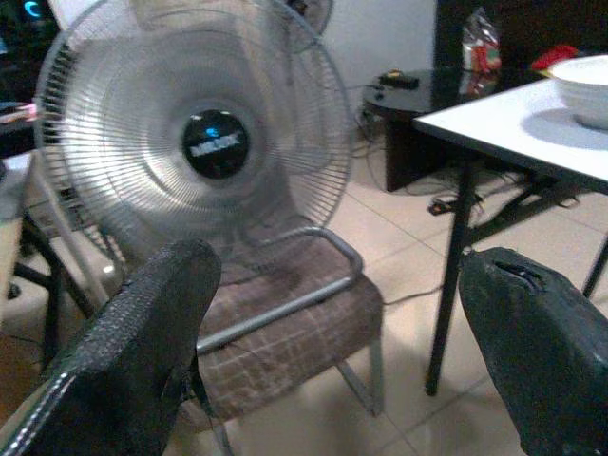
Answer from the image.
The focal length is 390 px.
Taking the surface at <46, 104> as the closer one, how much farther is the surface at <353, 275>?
That's about 19.7 cm.

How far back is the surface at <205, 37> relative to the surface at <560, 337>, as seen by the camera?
It's 43.9 cm deeper.

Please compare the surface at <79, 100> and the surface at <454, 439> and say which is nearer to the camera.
The surface at <79, 100>, it seems.

